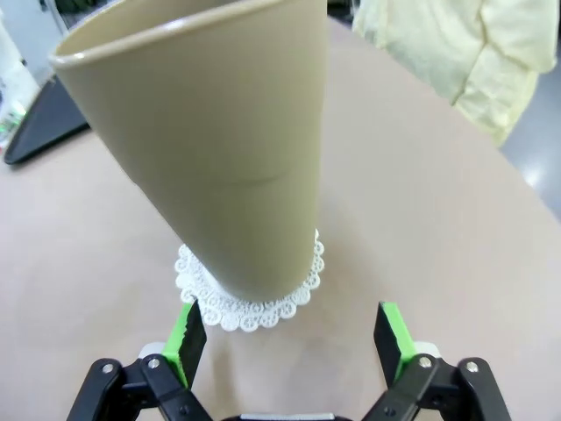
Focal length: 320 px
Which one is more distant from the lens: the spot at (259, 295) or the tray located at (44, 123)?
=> The tray located at (44, 123)
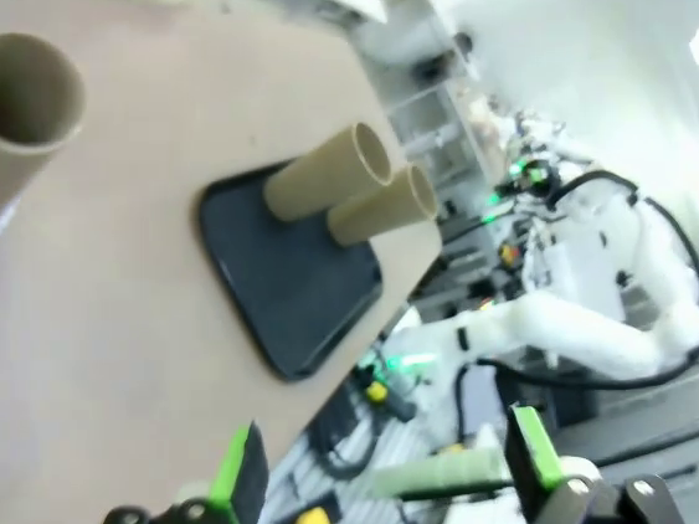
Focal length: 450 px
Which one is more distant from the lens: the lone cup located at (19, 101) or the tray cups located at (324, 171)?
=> The tray cups
